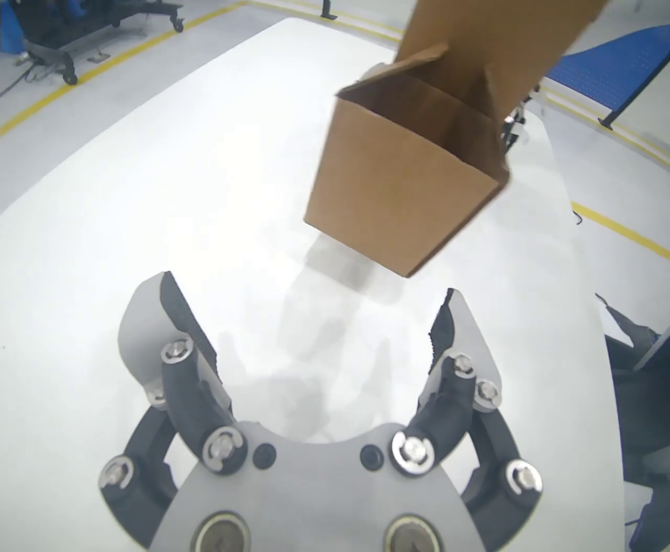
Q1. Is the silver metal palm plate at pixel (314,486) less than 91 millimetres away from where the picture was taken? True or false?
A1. true

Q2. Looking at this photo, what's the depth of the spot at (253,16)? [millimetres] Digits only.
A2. 2114

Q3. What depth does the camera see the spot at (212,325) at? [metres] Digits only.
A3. 0.184

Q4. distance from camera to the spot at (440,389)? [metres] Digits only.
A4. 0.075

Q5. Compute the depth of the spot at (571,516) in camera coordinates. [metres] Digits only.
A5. 0.159

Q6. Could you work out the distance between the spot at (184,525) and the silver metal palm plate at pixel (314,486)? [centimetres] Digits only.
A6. 2.7

